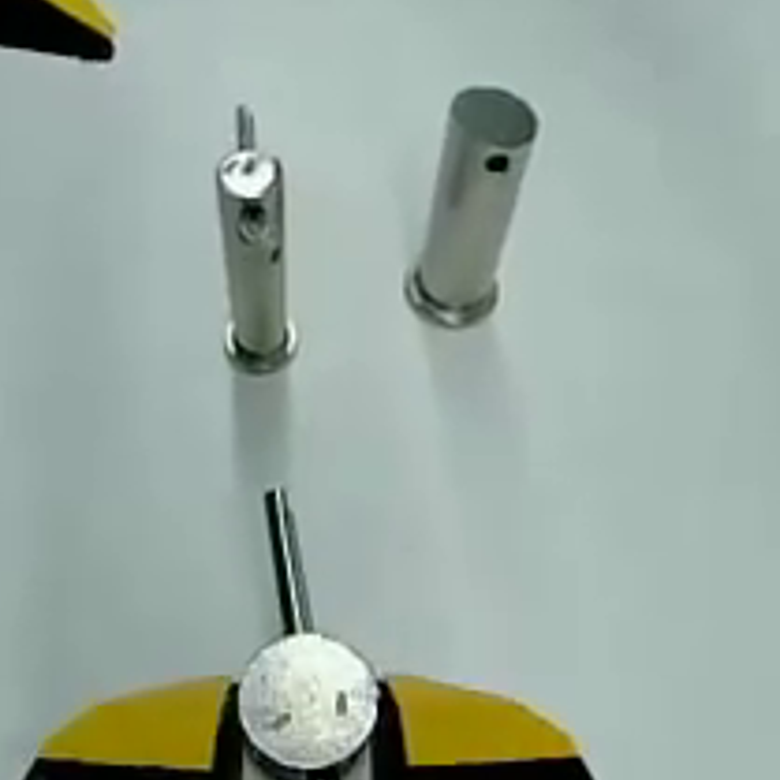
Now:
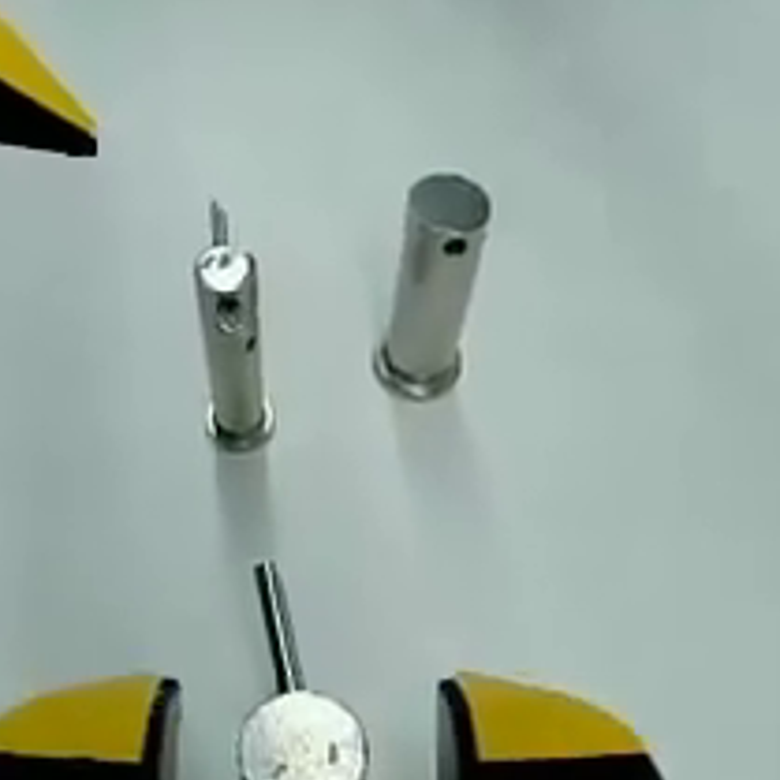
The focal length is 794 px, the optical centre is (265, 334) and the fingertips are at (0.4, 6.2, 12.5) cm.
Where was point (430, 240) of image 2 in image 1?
[470, 157]
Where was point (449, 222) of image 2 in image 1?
[492, 136]
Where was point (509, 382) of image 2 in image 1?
[548, 314]
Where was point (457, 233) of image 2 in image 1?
[499, 148]
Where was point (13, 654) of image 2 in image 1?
[20, 584]
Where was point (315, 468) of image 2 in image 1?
[340, 393]
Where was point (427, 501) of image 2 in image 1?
[458, 433]
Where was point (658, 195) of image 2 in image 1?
[708, 134]
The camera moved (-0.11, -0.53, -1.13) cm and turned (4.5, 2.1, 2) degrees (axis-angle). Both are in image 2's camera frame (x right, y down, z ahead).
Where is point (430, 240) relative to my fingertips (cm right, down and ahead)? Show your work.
Match in image 1: (470, 157)
Lens distortion: too large to triangulate
Estimated depth ≈ 17.7 cm
Right of the camera = (x - centre x) * depth / focal length = (430 - 265) * 17.7 / 794 = 3.7 cm
Down from the camera = (y - centre y) * depth / focal length = (240 - 334) * 17.7 / 794 = -2.1 cm
From the fingertips = (right, down, depth) - fingertips = (3.7, -2.1, 17.7) - (0.4, 6.2, 12.5) = (3.3, -8.3, 5.2) cm
Between the fingers? no
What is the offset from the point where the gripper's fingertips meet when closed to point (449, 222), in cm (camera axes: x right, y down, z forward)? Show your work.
Match in image 1: (492, 136)
Lens distortion: too large to triangulate
Estimated depth ≈ 17.4 cm
Right of the camera = (x - centre x) * depth / focal length = (449 - 265) * 17.4 / 794 = 4.0 cm
Down from the camera = (y - centre y) * depth / focal length = (222 - 334) * 17.4 / 794 = -2.5 cm
From the fingertips = (right, down, depth) - fingertips = (4.0, -2.5, 17.4) - (0.4, 6.2, 12.5) = (3.6, -8.7, 4.9) cm
Between the fingers? no
